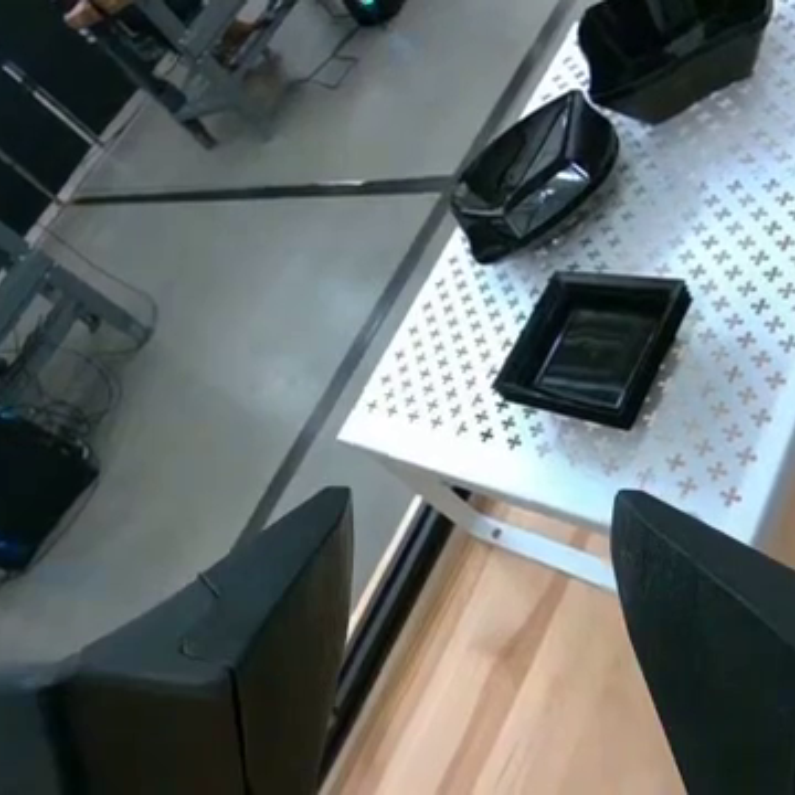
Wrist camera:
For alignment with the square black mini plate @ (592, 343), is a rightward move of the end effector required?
yes
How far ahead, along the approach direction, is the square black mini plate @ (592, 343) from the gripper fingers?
about 7.4 in
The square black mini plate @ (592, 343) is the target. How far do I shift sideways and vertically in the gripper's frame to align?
2.2 in to the right; 0.9 in down
